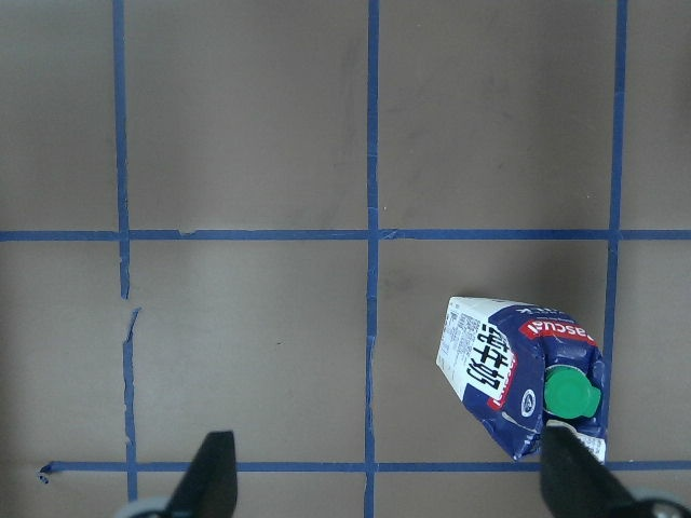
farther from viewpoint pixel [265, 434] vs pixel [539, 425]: pixel [265, 434]
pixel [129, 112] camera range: 0.48m
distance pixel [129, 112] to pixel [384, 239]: 0.28m
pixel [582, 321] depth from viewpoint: 0.50m
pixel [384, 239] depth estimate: 0.49m
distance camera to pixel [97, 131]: 0.48m
